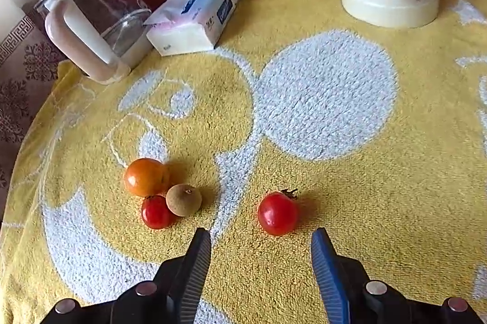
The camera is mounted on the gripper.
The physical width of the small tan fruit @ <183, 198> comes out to three centimetres.
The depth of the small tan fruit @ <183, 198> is twenty-one centimetres.
